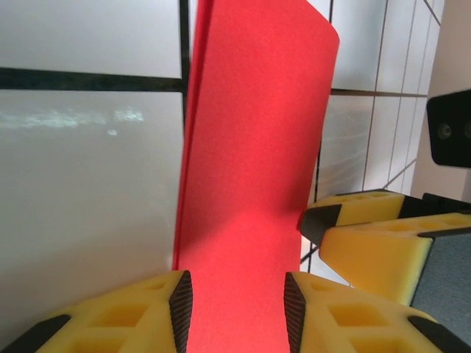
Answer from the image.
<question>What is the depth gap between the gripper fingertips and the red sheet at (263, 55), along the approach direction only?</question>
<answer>The along-axis distance from the fingertips to the red sheet at (263, 55) works out to 52 mm.</answer>
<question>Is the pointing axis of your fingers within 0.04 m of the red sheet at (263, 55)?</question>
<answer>No</answer>
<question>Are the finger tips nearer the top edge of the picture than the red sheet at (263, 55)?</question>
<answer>No.</answer>
